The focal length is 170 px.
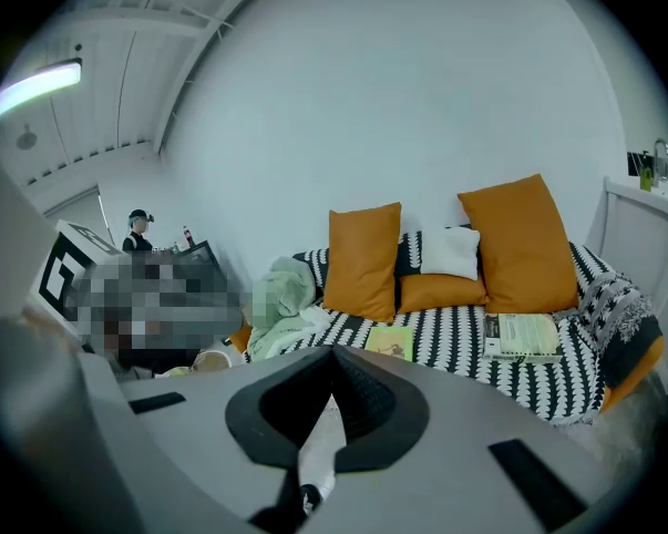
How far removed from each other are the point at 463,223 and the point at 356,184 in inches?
20.98

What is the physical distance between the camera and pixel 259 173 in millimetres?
1000

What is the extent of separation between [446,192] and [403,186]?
0.191 m

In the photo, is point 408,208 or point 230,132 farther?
point 230,132

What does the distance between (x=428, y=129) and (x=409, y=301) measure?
730mm

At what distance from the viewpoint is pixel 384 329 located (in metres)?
0.599

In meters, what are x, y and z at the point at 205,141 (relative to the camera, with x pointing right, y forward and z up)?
(-1.193, 1.092, 1.169)

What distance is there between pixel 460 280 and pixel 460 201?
34.2 cm

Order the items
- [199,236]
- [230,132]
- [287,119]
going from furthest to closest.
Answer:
1. [199,236]
2. [230,132]
3. [287,119]

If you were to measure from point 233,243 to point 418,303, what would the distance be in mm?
1690

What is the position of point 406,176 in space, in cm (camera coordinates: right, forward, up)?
(31.9, 65.1, 40.0)

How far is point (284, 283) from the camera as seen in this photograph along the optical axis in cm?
89.1

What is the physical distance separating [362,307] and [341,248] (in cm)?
27.5

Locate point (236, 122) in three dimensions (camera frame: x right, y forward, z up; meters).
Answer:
(-0.709, 0.878, 1.053)

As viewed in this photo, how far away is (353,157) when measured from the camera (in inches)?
27.99

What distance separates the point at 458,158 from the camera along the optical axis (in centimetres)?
51.6

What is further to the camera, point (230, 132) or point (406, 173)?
point (230, 132)

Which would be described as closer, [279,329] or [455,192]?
[455,192]

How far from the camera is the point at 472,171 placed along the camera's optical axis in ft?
1.668

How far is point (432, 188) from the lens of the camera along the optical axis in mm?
621

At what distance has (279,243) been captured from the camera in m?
1.213

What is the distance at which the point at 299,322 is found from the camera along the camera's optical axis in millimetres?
794

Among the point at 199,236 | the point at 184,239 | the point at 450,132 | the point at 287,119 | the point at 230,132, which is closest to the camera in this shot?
the point at 450,132
